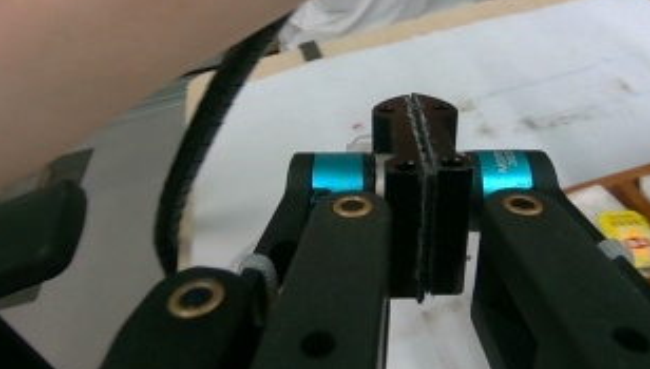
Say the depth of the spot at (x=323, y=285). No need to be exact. about 6 cm
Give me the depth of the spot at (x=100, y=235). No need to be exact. about 152 cm
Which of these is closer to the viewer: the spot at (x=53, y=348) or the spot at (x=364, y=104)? the spot at (x=364, y=104)
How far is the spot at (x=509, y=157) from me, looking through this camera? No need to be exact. about 10 cm
